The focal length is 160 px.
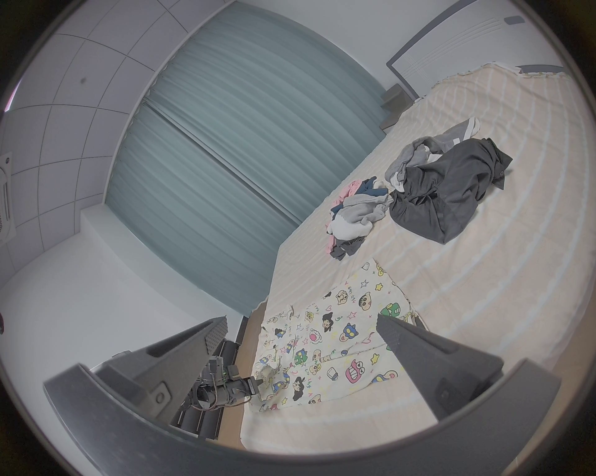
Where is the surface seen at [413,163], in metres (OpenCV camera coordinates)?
(0.409, -0.264, 0.463)

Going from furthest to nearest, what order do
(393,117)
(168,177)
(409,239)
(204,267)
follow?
(204,267) → (168,177) → (393,117) → (409,239)

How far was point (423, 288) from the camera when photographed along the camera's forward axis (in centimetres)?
27.8

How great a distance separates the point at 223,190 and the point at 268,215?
55.4 centimetres

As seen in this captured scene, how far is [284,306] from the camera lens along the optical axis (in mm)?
731

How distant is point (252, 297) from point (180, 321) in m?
1.00

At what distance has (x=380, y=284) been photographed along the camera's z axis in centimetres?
38.2

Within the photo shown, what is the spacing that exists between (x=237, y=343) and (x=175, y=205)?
74.61 inches

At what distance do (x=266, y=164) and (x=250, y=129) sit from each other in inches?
14.96

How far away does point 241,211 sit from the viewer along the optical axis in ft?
5.41

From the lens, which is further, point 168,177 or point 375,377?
point 168,177

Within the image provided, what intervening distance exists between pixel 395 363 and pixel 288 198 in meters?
1.55

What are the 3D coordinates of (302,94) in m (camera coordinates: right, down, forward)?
(0.041, -1.356, 1.212)

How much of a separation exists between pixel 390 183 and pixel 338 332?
58.1cm

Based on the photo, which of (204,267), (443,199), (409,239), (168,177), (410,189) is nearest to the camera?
(443,199)

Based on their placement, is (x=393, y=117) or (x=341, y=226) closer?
(x=341, y=226)

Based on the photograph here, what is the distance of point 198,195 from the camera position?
5.085 feet

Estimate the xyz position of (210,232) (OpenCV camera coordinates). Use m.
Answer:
(-1.011, -0.064, 1.727)

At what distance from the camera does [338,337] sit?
0.37 meters

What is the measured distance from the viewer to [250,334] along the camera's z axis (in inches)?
73.41

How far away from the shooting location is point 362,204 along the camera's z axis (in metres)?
0.58

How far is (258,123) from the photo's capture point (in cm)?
131.4

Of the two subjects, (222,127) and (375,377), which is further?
(222,127)
